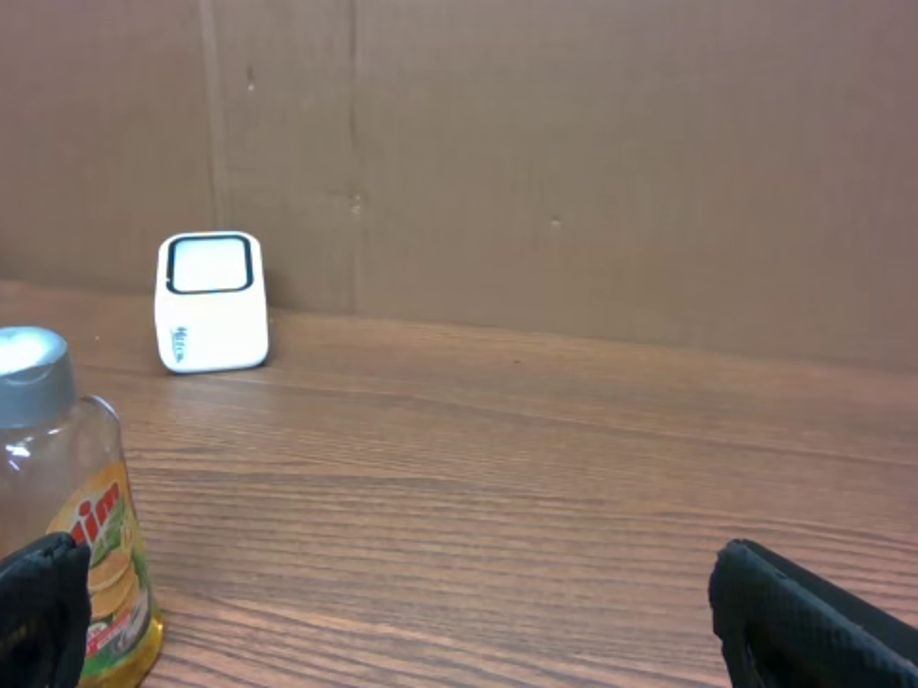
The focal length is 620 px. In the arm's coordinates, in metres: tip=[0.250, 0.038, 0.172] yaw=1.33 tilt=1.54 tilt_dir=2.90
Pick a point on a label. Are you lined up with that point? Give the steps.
Label: pixel (96, 516)
Spot straight below the gripper: below the image
Offset right in the image ≈ -0.117 m
Offset up in the image ≈ 0.106 m
Image right, in the arm's axes = (cos(yaw), sin(yaw)) = (cos(1.33), sin(1.33)) = (0.238, 0.971)
Image up, in the arm's axes = (-sin(yaw), cos(yaw)) = (-0.971, 0.238)
Move = offset right × image right + offset up × image up = -0.117 × (0.238, 0.971) + 0.106 × (-0.971, 0.238) = (-0.131, -0.088) m
Goal = tip + move = (0.250, 0.038) + (-0.131, -0.088) = (0.119, -0.050) m
Length of the move = √((-0.131)² + (-0.088)²) = 0.158 m
Lined up (within 0.02 m)? 0.158 ≥ 0.02, so no
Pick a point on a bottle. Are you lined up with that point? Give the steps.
Bottle: pixel (44, 469)
Spot straight below the gripper: below the image
Offset right in the image ≈ -0.128 m
Offset up in the image ≈ 0.100 m
Image right, in the arm's axes = (cos(yaw), sin(yaw)) = (cos(1.33), sin(1.33)) = (0.238, 0.971)
Image up, in the arm's axes = (-sin(yaw), cos(yaw)) = (-0.971, 0.238)
Move = offset right × image right + offset up × image up = -0.128 × (0.238, 0.971) + 0.100 × (-0.971, 0.238) = (-0.128, -0.100) m
Goal = tip + move = (0.250, 0.038) + (-0.128, -0.100) = (0.122, -0.062) m
Length of the move = √((-0.128)² + (-0.100)²) = 0.162 m
Lined up (within 0.02 m)? 0.162 ≥ 0.02, so no
